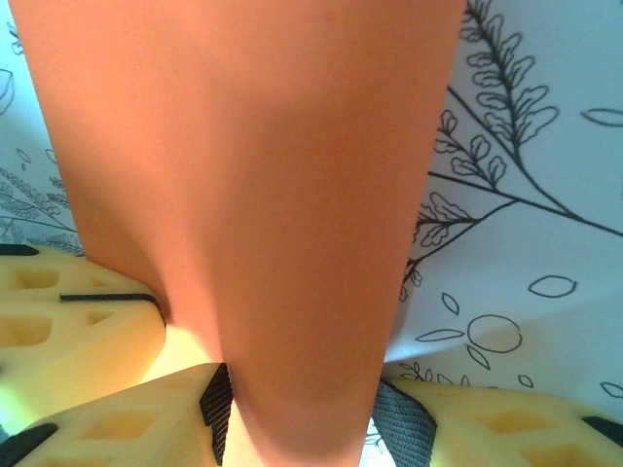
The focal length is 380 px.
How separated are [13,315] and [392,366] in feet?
0.275

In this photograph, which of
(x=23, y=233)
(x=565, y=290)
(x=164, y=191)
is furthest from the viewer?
(x=23, y=233)

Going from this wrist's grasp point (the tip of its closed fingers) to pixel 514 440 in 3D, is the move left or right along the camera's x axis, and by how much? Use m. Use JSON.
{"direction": "right", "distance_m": 0.030}

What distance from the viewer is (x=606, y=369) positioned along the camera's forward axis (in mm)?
63

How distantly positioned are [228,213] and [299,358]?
0.113 ft

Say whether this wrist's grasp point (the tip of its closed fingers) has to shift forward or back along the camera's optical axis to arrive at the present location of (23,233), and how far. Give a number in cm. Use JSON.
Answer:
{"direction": "forward", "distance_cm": 2.5}

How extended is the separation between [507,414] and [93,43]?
0.104 m

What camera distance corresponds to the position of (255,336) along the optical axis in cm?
8.4

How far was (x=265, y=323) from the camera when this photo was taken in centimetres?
8.1

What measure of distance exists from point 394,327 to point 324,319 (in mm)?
15

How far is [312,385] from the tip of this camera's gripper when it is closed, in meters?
0.009

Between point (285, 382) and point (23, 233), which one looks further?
point (23, 233)

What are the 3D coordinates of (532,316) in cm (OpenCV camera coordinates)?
(3.7, 1.4, 6.4)

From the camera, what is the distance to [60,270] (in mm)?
99

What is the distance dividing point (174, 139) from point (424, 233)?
1.96 inches

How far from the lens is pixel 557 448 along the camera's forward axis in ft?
0.191

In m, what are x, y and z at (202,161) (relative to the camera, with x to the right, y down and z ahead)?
(-0.021, -0.014, 0.071)

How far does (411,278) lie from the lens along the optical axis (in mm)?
70

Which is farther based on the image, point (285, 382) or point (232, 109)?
point (285, 382)

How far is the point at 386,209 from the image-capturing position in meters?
0.062

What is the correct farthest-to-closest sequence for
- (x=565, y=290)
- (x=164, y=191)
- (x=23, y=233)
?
(x=23, y=233), (x=164, y=191), (x=565, y=290)

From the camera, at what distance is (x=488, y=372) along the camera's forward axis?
7.3cm

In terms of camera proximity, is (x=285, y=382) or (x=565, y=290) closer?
(x=565, y=290)

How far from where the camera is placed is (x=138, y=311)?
9.5 centimetres

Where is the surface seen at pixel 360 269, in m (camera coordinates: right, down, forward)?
(0.008, 0.007, 0.068)

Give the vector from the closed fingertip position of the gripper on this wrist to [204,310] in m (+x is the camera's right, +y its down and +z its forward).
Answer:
(-0.028, -0.016, 0.000)
